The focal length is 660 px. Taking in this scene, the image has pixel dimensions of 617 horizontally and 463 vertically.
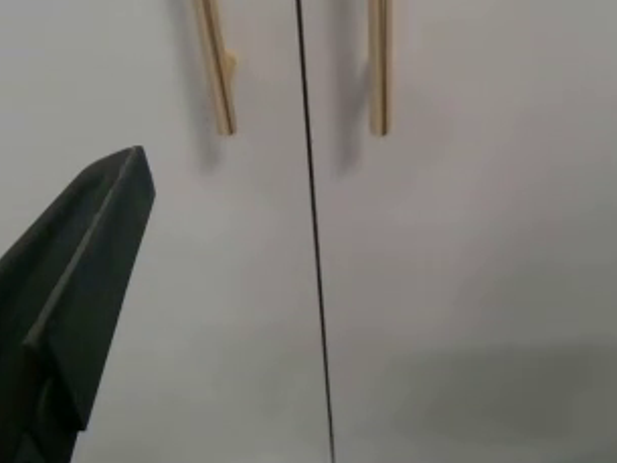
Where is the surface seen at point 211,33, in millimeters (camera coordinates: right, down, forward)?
(-44, -90, 299)

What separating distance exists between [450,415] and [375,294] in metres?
0.184

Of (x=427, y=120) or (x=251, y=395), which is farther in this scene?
(x=251, y=395)

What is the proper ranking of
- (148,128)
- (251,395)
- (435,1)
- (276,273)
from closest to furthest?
(435,1) < (148,128) < (276,273) < (251,395)

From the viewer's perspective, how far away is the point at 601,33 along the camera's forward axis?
12.29 inches

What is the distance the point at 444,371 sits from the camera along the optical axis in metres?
0.532

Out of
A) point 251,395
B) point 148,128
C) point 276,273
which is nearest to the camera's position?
point 148,128

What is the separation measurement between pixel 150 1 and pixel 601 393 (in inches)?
18.49

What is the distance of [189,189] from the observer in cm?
39.9

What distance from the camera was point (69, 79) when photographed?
0.346 m

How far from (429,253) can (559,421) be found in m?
0.261

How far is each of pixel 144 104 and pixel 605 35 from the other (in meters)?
0.240

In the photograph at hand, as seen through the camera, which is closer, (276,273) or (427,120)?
(427,120)

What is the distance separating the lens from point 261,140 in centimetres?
37.0

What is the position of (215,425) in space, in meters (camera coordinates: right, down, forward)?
(-0.082, 0.173, 0.606)

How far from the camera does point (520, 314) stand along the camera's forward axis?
1.564 feet

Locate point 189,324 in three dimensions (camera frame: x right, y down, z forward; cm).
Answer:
(-8.7, 6.8, 49.6)

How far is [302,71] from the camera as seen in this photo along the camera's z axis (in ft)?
1.116

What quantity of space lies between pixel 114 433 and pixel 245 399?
0.447ft

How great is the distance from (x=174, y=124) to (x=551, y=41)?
0.663 ft

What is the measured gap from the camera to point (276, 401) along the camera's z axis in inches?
22.54

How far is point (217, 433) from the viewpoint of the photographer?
615mm
